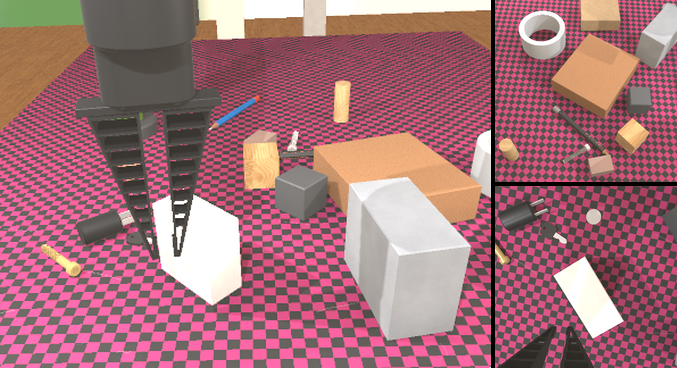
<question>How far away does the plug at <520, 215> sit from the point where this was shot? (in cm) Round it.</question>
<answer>roughly 18 cm</answer>
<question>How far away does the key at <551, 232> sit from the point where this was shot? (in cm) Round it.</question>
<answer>roughly 21 cm</answer>
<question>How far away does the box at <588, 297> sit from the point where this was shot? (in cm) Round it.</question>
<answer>roughly 14 cm</answer>
